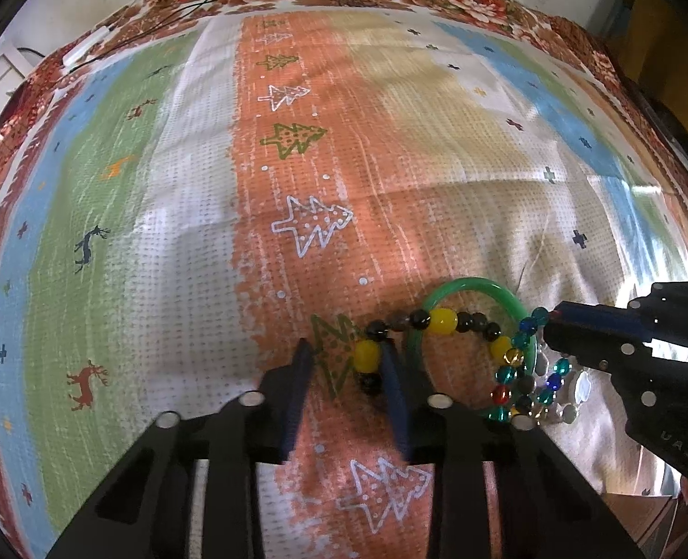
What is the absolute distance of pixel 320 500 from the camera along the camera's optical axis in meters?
0.09

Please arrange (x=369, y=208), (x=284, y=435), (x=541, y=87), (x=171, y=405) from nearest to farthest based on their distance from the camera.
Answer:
1. (x=284, y=435)
2. (x=171, y=405)
3. (x=369, y=208)
4. (x=541, y=87)

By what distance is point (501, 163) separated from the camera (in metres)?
0.17

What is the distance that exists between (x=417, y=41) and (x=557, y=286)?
13.18 inches

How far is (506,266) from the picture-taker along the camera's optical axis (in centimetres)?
14.3

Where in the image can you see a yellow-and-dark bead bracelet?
(441, 321)

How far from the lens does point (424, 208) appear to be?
0.15 metres

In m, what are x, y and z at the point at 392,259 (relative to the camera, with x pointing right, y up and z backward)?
(0.025, 0.010, -0.141)

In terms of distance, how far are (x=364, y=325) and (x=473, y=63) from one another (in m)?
0.35

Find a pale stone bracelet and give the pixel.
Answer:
[579,385]

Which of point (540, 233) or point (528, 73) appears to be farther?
point (528, 73)

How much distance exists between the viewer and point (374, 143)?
0.17 m

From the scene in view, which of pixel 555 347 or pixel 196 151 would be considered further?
pixel 196 151

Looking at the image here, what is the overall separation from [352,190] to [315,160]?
0.03m

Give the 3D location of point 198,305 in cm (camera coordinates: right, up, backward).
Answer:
(-6.9, -1.2, -12.1)

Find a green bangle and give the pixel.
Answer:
(473, 285)

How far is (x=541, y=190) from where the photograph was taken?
16.7 cm

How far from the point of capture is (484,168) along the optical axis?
0.17 meters

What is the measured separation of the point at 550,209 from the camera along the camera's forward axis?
0.528ft

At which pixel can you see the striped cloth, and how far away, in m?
(294,183), 0.154 m

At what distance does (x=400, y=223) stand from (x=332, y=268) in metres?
0.05
